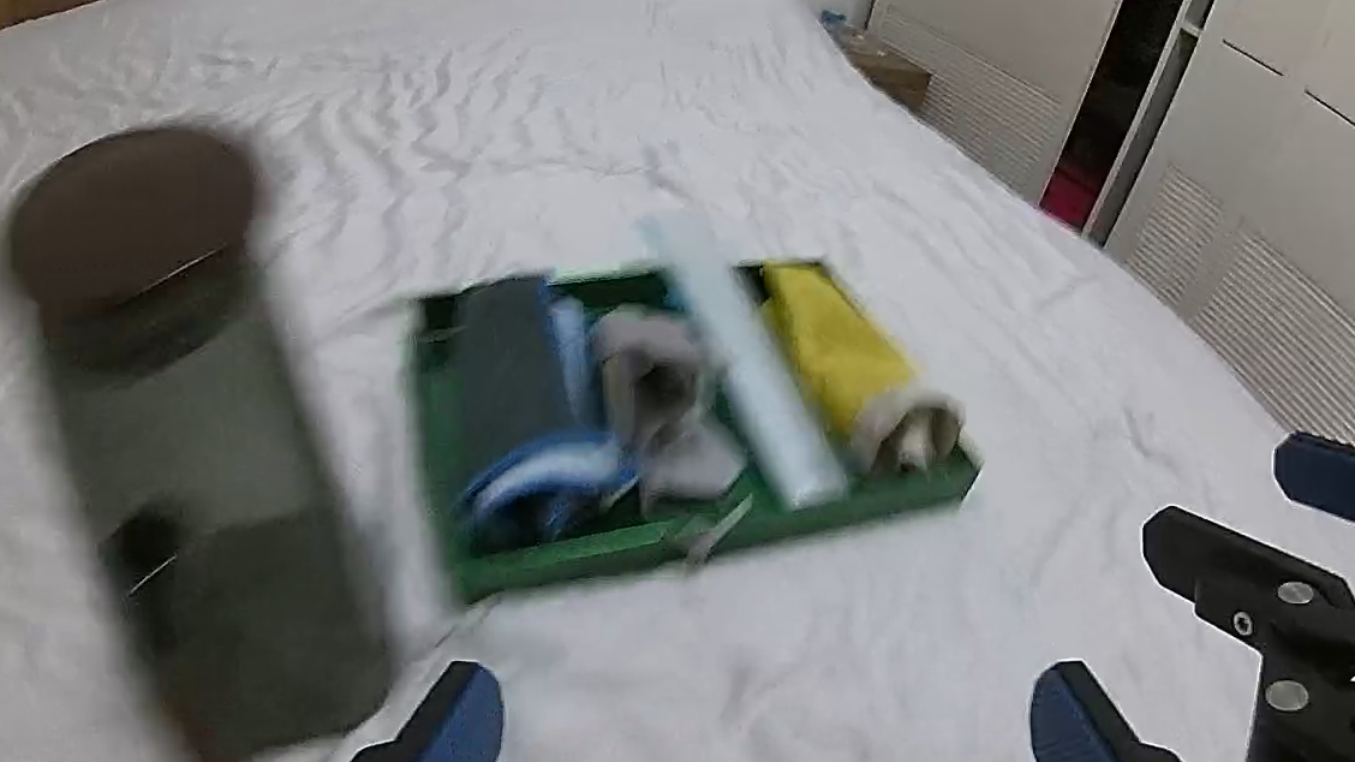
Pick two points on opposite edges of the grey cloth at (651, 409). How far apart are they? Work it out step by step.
True span ≈ 5.8 cm
Opposite edges: (608, 425), (714, 387)
Span in pixels = √((714 - 608)² + (425 - 387)²) = 113 px
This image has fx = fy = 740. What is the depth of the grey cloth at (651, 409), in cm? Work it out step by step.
Depth = focal length · true span / span in pixels = 740 · 5.8 / 113 = 38.0 cm
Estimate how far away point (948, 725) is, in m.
0.323
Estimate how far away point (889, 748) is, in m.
0.312
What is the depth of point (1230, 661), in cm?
38.0
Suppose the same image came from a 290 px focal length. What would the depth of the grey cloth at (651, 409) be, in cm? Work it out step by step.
Depth = focal length · true span / span in pixels = 290 · 5.8 / 113 = 14.9 cm
